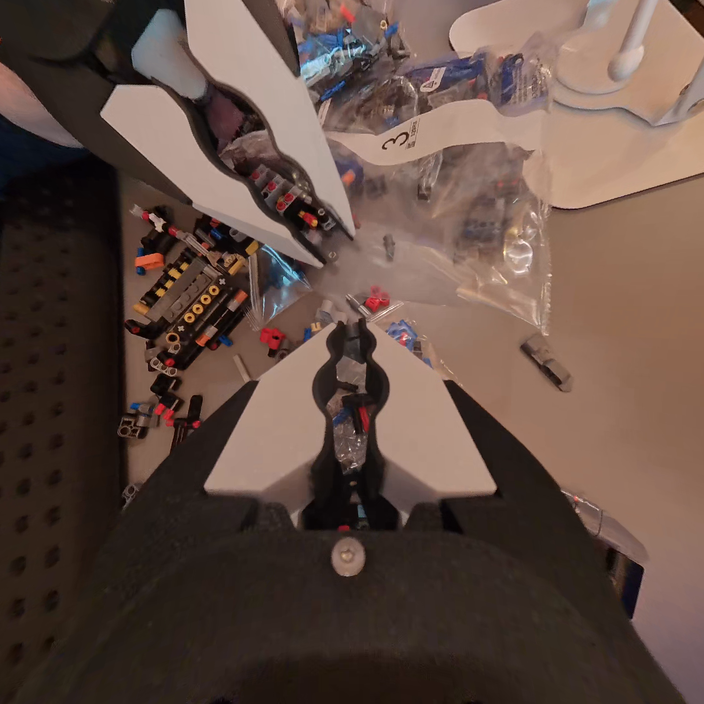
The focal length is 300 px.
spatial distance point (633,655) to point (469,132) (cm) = 22.6
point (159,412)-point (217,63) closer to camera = point (217,63)
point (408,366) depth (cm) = 10.1
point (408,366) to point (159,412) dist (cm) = 18.9
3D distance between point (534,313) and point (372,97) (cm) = 21.4
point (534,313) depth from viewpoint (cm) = 19.1
